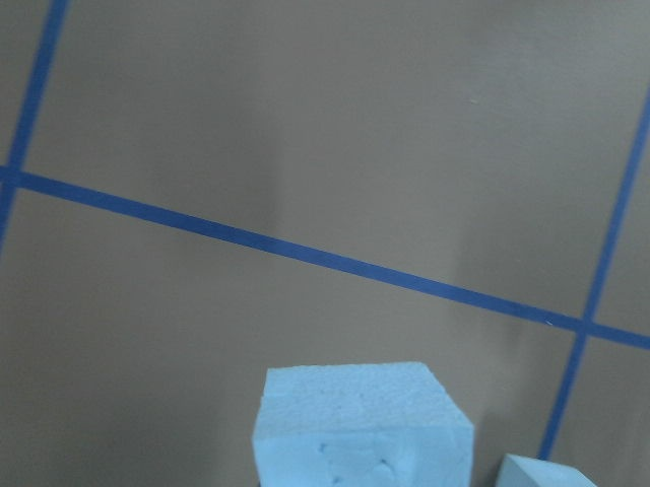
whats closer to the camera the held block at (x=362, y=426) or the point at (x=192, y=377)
The held block at (x=362, y=426)
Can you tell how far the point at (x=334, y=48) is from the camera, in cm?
30.4 cm
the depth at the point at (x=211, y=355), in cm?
31.0 cm
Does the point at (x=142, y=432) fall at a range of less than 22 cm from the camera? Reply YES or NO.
NO
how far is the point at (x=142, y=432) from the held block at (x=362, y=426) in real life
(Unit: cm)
25.9 cm
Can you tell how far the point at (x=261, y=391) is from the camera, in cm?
31.6 cm
